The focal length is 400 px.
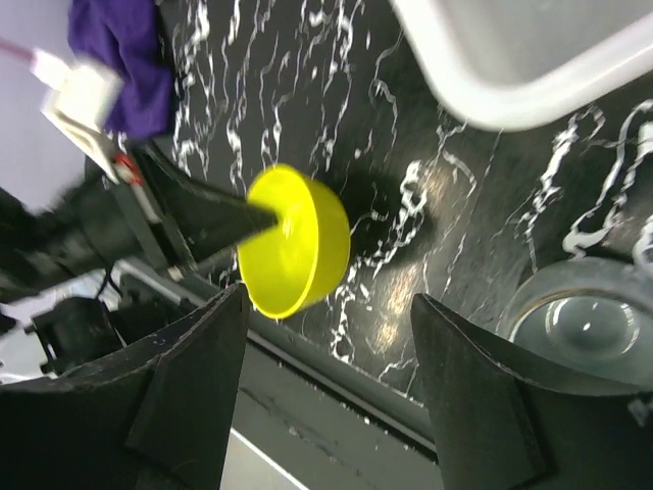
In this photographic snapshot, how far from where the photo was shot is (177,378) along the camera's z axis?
0.083m

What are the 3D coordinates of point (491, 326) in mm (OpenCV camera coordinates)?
(126, 60, 313)

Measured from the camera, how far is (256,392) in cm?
46.3

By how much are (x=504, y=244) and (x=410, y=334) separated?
0.112 meters

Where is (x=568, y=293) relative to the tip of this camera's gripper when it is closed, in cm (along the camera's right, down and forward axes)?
(12.5, 0.3, 5.6)

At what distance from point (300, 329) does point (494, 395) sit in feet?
1.176

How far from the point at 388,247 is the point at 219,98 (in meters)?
0.259

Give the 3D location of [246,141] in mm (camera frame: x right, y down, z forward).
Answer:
(-91, -117, 431)

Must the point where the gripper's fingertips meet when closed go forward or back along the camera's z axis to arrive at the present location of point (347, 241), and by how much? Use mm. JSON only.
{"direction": "forward", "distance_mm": 147}

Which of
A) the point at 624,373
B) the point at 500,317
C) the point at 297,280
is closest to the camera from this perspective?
the point at 624,373

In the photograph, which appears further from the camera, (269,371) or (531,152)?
(269,371)

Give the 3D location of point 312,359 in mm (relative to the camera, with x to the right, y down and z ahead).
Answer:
(-19, 117, 423)

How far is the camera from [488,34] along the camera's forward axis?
0.257 m

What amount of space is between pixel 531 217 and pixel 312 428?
0.987ft

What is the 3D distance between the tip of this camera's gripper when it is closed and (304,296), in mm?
129

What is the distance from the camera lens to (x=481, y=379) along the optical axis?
0.079m

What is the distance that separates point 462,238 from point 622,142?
0.120m

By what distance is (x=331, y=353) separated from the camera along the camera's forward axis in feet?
1.319

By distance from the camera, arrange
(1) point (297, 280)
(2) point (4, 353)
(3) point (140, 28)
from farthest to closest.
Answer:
(3) point (140, 28) > (2) point (4, 353) > (1) point (297, 280)

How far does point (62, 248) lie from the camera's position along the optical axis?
0.902 feet

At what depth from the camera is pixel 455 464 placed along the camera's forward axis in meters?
0.095

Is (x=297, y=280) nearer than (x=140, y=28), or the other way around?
(x=297, y=280)

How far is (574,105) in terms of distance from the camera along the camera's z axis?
166mm

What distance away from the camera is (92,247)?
28.1cm

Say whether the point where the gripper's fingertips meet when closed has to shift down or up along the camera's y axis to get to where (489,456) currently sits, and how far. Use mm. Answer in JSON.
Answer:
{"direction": "down", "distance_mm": 20}

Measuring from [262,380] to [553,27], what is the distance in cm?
42.0
